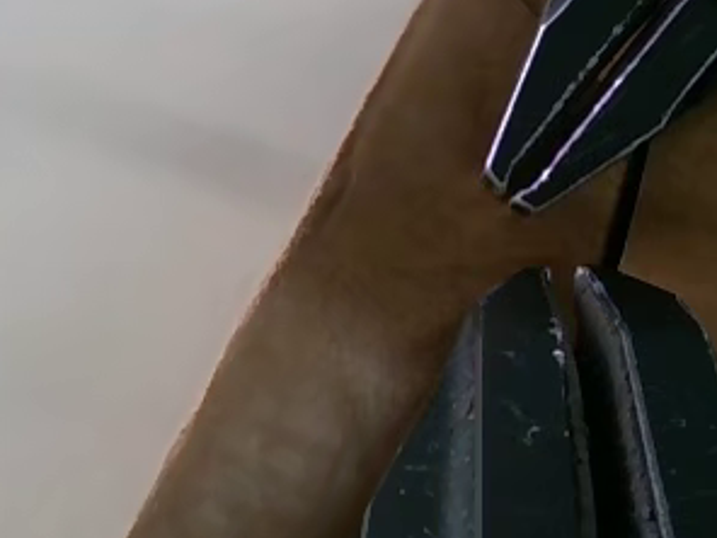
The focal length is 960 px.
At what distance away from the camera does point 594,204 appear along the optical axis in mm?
109

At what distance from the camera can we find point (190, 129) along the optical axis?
183mm

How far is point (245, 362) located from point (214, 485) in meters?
0.01

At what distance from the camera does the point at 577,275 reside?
0.290 feet

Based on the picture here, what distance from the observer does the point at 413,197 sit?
10.6 centimetres

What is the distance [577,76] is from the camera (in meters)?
0.10

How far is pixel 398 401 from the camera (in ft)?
0.31

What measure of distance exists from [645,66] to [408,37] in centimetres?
3.0

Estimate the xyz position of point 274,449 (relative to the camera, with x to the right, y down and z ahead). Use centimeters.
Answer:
(-0.7, 1.6, 9.0)

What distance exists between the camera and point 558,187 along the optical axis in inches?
4.11

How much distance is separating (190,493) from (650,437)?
42mm

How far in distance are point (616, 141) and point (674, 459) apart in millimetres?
48

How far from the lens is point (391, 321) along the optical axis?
0.323ft

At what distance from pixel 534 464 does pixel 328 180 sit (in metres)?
0.05

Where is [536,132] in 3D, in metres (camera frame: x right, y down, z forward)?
(0.020, -0.015, 0.104)

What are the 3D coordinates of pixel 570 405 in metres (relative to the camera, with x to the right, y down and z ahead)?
(0.015, 0.010, 0.069)

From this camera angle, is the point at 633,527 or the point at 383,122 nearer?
the point at 633,527

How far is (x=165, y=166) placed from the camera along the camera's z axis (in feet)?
0.58

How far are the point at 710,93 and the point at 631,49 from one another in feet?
0.03

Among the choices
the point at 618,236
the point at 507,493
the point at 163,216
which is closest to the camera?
the point at 507,493

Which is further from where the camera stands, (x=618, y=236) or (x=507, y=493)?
(x=618, y=236)

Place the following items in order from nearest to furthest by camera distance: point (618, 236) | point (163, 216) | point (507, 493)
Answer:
point (507, 493) < point (618, 236) < point (163, 216)

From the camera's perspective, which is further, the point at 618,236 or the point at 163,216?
the point at 163,216
